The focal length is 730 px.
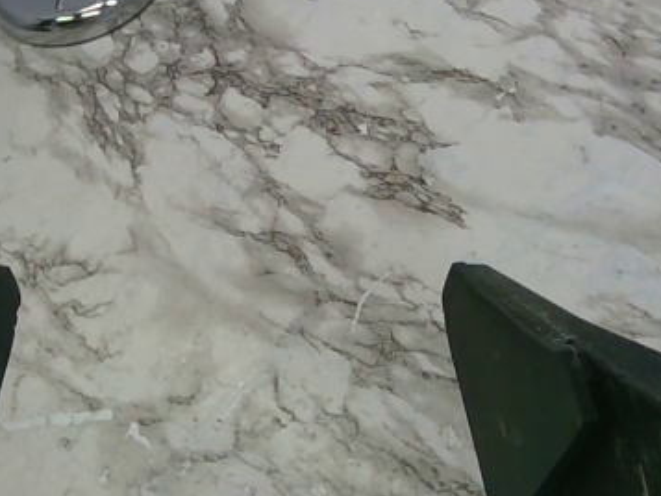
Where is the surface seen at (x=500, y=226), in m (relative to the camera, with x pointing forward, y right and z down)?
(0.413, 0.093, -0.012)

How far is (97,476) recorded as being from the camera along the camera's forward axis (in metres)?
0.37

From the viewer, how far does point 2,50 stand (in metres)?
0.53

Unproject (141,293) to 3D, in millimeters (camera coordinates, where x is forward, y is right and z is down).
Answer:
(415, -109, 26)

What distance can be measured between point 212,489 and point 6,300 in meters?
0.25

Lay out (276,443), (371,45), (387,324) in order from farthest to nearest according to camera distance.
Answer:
(371,45)
(387,324)
(276,443)

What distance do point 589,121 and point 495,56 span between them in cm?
7.4

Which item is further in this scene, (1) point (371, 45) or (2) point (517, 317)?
(1) point (371, 45)

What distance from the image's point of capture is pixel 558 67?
462mm

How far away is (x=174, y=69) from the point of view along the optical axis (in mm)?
496

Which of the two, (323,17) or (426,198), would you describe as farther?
(323,17)

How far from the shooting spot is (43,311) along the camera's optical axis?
41.5 cm

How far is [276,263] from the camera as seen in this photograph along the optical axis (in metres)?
0.42

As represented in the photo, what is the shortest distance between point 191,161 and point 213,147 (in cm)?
1.7

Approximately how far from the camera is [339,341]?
391mm

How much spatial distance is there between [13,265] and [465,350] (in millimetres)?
365

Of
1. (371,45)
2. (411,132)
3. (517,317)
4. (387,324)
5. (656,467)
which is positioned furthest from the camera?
(371,45)

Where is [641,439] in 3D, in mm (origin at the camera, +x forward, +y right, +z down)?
(80, 32, 20)

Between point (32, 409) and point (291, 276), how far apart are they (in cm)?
15.8

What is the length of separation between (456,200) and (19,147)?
29.2cm

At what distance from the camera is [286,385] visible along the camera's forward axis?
1.253ft

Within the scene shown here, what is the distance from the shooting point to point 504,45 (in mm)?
475
